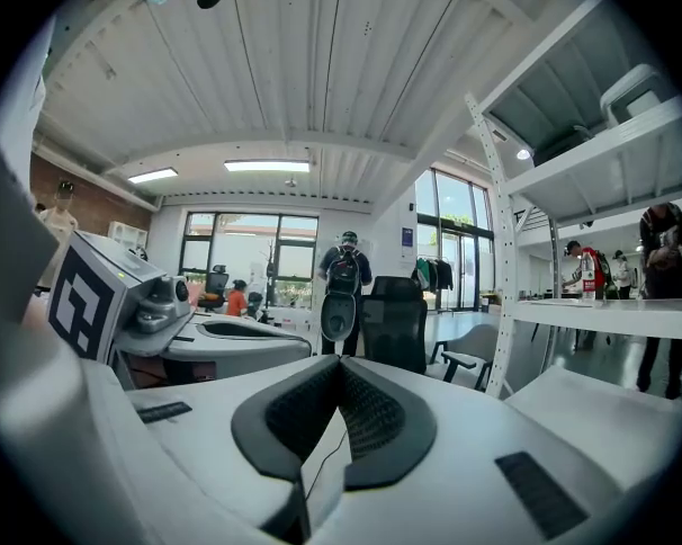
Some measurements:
depth of the black chair at <392, 324>
Reply in plain English.
1.10 m, roughly.
What's the camera depth reading for the surface at <310, 286>? Reply in plain English.
3.68 m from the camera.
Determine whether the surface at <475, 337> or the surface at <221, 282> is closer to the camera. Reply in plain English.
Pretty sure it's the surface at <475, 337>.
What depth would a depth sensor at the camera report for the surface at <431, 266>? Reply in plain English.
Depth: 3.72 m.
